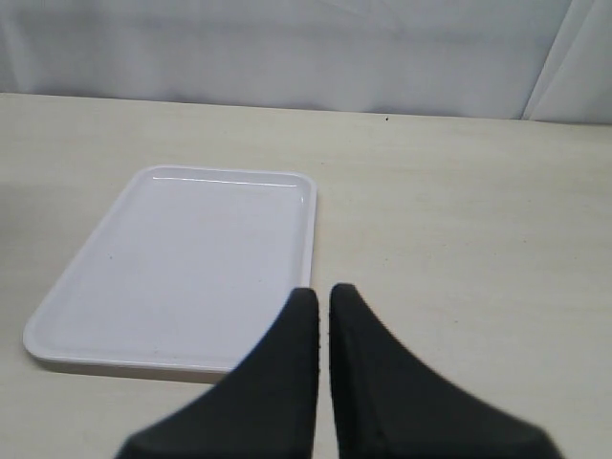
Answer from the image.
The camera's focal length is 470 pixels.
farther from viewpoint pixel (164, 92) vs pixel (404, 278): pixel (164, 92)
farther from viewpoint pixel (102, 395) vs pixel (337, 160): pixel (337, 160)
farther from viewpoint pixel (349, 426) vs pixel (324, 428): pixel (324, 428)
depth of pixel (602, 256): 16.8 in
